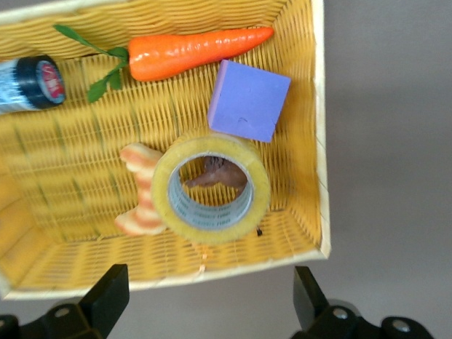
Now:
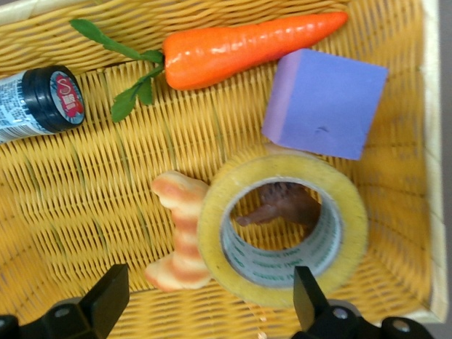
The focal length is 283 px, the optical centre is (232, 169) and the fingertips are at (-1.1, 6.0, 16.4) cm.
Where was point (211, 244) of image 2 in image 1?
[160, 198]
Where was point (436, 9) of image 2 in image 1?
[322, 40]
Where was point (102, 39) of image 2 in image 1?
[80, 39]
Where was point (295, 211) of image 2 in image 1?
[229, 178]
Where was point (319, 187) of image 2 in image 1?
[237, 161]
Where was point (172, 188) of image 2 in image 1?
[135, 157]
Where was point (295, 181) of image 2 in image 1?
[220, 156]
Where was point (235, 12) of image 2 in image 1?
[185, 23]
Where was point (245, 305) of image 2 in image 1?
[192, 247]
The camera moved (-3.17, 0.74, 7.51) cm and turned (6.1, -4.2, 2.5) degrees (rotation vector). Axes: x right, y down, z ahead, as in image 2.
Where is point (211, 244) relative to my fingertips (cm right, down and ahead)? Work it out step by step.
In image 1: (160, 198)
Lens distortion: small
Corrected for the turn = (160, 198) rotated by (-6.1, 4.2, -2.5) degrees = (183, 231)
Parallax in x = 183 − 211 = -28 px
Pixels from centre = 183 − 232 = -49 px
Depth = (focal length × move right − pixels from centre × move ahead) ÷ parallax = (283 × (-3.17) − (-49) × 7.51) ÷ (-28) = (-897.11 − (-367.99)) ÷ (-28) = -529.12 ÷ (-28) = 18.9 cm
Right of the camera = (x − centre x) × depth ÷ focal length = (211 − 232) × 18.9 ÷ 283 = -1.4 cm
Down from the camera = (y − centre y) × depth ÷ focal length = (244 − 169) × 18.9 ÷ 283 = 5.0 cm
Offset = (right, down, depth) − fingertips = (-1.4, 5.0, 18.9) − (-1.1, 6.0, 16.4) = (-0.3, -1.0, 2.5) cm
Between the fingers? no
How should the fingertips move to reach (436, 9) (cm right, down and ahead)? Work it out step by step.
In image 1: (322, 40)
Lens distortion: small
Corrected for the turn = (322, 40) rotated by (-6.1, 4.2, -2.5) degrees = (336, 68)
Parallax in x = 336 − 436 = -100 px
Pixels from centre = 336 − 232 = 104 px
Depth = (focal length × move right − pixels from centre × move ahead) ÷ parallax = (283 × (-3.17) − 104 × 7.51) ÷ (-100) = (-897.11 − 781.04) ÷ (-100) = -1678.15 ÷ (-100) = 16.8 cm
Right of the camera ≈ 12.2 cm
Down from the camera ≈ -9.7 cm
Offset = (right, down, depth) − fingertips = (12.2, -9.7, 16.8) − (-1.1, 6.0, 16.4) = (13.3, -15.7, 0.4) cm
Between the fingers? no
